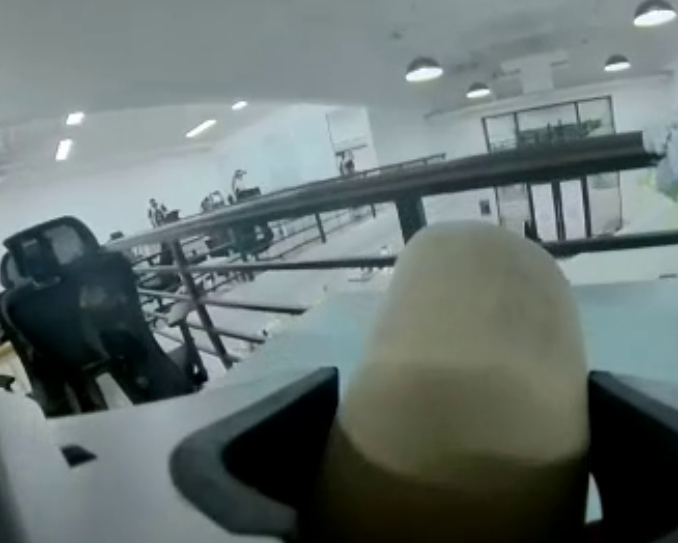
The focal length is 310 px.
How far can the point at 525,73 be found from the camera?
430.9 cm

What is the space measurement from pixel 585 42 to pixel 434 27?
2.94 meters

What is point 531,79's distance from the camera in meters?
4.29

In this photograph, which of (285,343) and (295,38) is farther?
(295,38)

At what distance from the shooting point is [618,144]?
399 mm

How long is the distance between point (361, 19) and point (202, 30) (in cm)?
210.2

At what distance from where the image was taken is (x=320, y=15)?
136.02 inches

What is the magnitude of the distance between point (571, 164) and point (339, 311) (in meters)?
0.59

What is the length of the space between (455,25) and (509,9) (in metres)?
0.88

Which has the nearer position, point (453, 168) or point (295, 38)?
point (453, 168)

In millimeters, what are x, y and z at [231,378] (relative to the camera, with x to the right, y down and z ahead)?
(-199, 190, 594)

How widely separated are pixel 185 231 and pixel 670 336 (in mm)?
1668

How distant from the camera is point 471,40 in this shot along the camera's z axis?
4072 mm

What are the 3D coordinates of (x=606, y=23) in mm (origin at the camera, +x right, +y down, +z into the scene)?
(4023, -4149, 2852)

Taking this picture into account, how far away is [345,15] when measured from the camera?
11.461 ft

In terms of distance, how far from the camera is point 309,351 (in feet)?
1.96

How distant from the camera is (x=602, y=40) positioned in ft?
10.57

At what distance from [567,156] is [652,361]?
430 millimetres

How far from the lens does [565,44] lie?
373.8cm

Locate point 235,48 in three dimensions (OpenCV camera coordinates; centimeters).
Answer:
(-135.9, -240.7, 322.5)
